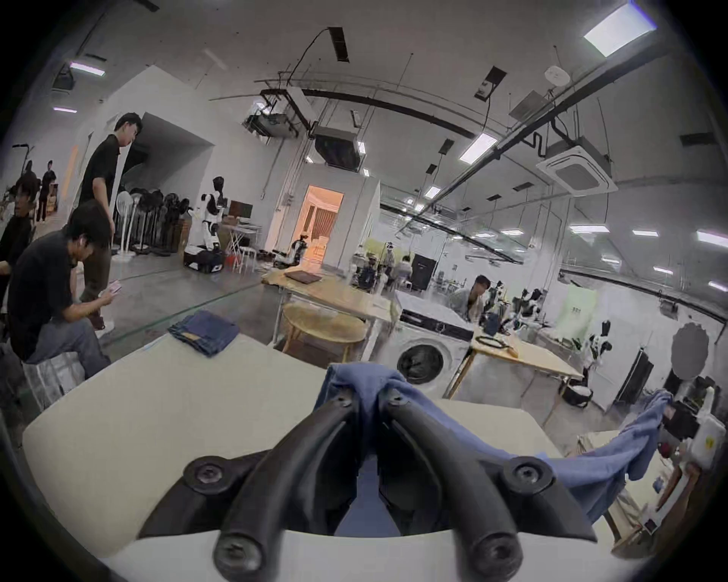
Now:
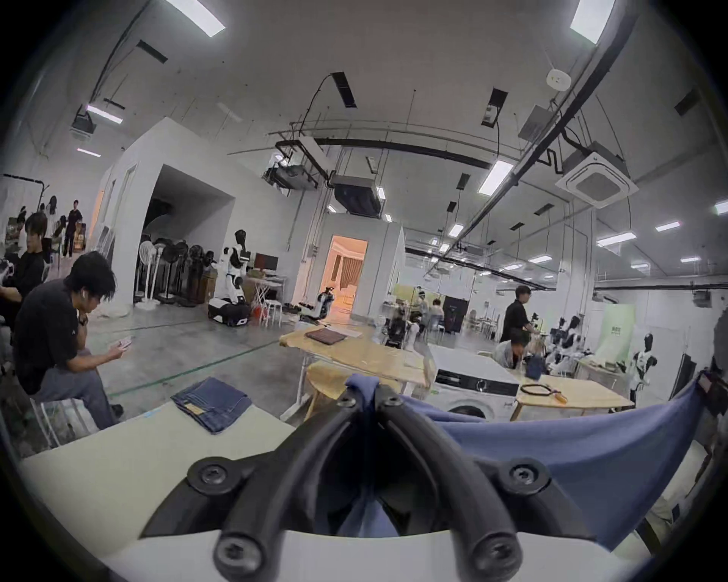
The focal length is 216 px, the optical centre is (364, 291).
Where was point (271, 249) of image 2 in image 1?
[246, 197]
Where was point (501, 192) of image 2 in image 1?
[481, 163]
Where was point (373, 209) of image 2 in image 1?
[352, 163]
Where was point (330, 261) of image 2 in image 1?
[304, 211]
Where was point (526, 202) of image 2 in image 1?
[506, 176]
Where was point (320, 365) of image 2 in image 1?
[296, 305]
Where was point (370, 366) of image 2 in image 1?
[344, 303]
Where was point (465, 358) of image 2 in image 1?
[428, 305]
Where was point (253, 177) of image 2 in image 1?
[233, 124]
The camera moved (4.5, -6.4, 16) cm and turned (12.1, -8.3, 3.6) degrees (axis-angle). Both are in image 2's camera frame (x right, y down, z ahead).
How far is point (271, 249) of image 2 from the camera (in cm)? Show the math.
In image 1: (246, 197)
Lens distortion: too large to triangulate
Estimated depth ≈ 540.4 cm
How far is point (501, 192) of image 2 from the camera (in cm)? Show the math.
In image 1: (481, 163)
Lens distortion: too large to triangulate
Estimated depth ≈ 347.7 cm
